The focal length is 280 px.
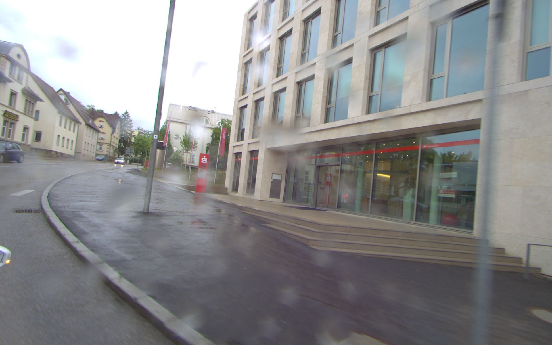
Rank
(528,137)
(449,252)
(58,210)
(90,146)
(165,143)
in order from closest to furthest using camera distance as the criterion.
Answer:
(58,210)
(449,252)
(528,137)
(165,143)
(90,146)

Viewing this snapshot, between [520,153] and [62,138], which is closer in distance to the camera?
[520,153]

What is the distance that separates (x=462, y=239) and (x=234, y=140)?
19.1 meters

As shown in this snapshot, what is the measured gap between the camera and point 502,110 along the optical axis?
1771 millimetres

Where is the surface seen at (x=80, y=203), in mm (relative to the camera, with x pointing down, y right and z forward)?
(621, -5341, 7719)

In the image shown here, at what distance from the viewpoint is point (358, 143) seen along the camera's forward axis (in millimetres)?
14017

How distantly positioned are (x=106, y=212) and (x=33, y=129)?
4957 cm

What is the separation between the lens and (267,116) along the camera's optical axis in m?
19.6

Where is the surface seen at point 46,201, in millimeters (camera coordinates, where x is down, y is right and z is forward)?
(535, -6087, 7468)

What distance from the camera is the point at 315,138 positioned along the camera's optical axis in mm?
15181

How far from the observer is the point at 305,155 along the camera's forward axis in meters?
20.9

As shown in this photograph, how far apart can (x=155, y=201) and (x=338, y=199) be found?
350 inches

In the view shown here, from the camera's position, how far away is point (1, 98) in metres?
30.8

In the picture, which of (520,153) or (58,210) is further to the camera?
(520,153)

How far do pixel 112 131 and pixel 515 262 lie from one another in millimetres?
90806

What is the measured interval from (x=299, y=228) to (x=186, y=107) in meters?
66.1

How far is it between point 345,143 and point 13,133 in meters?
39.9

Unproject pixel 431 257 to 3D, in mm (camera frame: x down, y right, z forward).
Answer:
(1783, 3691, 6771)

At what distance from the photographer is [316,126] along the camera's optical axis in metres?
15.0

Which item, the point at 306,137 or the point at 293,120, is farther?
the point at 293,120

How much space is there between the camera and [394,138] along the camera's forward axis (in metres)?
12.1

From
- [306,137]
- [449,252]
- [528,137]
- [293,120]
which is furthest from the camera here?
[293,120]

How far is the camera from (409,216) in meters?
11.2
